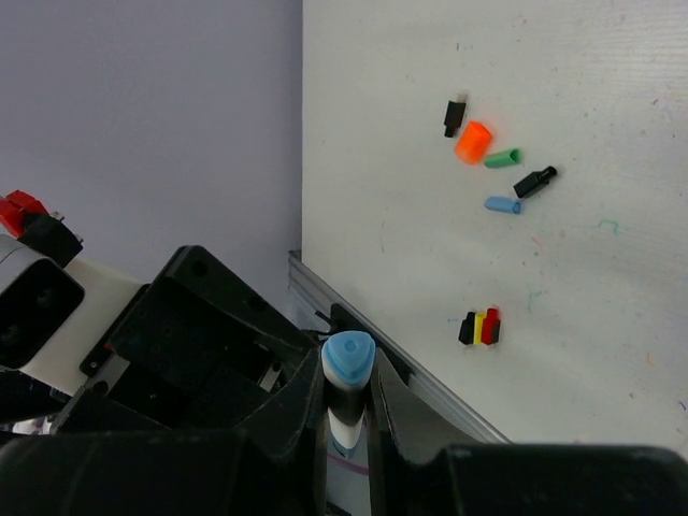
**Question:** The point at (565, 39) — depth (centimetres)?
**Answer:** 29.9 centimetres

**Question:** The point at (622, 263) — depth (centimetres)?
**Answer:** 28.9 centimetres

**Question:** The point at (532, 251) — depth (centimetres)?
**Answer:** 35.3 centimetres

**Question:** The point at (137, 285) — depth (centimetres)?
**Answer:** 20.9 centimetres

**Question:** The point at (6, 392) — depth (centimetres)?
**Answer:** 21.3 centimetres

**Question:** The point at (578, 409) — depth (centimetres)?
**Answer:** 33.7 centimetres

